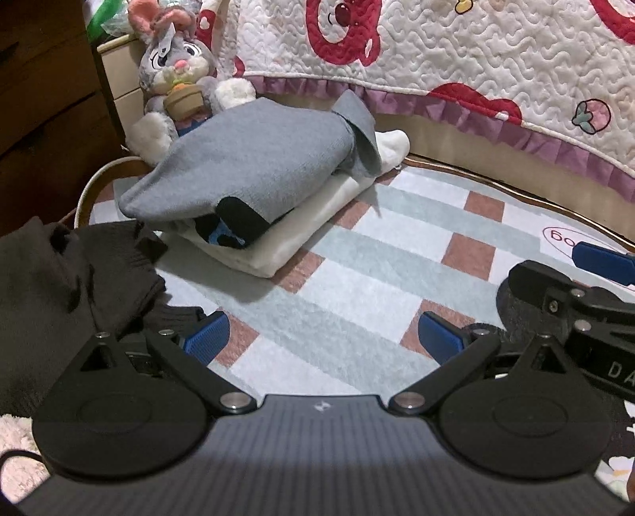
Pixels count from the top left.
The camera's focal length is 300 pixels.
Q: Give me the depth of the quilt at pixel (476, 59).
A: about 364 mm
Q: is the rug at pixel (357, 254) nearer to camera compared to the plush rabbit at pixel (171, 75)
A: yes
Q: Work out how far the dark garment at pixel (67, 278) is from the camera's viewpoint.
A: about 267 mm
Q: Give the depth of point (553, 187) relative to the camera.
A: about 411 mm
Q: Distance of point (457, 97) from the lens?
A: about 429 mm
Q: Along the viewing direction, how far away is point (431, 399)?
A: about 61 mm
